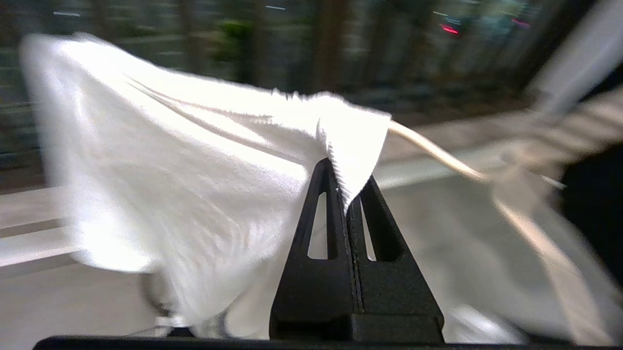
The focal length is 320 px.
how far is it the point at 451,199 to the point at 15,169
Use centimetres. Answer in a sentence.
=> Between the point at 451,199 and the point at 15,169, the distance is 130.9 cm.
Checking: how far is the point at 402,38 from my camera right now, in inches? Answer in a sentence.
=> The point at 402,38 is at a depth of 29.3 in.
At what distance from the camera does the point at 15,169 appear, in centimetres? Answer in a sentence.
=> The point at 15,169 appears at a camera distance of 70.6 cm.
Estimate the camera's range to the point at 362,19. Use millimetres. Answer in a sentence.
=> The camera is separated from the point at 362,19 by 672 mm.
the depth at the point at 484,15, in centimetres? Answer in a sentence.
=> From the lens, the point at 484,15 is about 75.7 cm away.
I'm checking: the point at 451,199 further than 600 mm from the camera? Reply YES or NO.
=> YES
